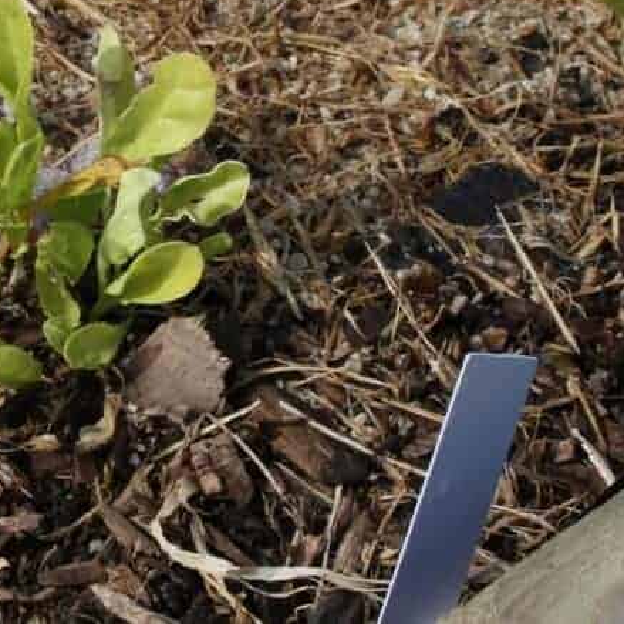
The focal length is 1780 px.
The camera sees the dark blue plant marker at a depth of 35.7 centimetres.
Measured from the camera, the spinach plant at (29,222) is 43.9 centimetres away.
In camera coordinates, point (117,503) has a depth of 43.5 centimetres.
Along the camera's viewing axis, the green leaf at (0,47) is 43.3 centimetres out.
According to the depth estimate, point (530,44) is 51.5 centimetres from the camera.
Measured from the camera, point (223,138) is 48.8 centimetres away.
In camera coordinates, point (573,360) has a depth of 46.0 centimetres.
